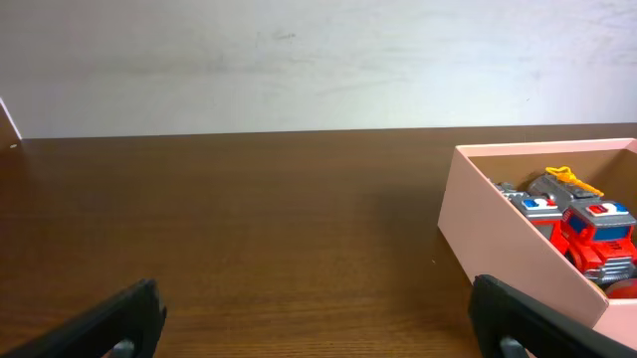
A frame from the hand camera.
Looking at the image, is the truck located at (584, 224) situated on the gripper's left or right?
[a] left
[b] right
b
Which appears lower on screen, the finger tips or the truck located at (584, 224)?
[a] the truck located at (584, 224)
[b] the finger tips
b
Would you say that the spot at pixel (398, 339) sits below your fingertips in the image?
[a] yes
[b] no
a
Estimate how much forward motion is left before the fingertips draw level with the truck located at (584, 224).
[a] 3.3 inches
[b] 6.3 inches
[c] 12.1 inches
b
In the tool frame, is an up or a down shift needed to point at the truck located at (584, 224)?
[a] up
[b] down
b
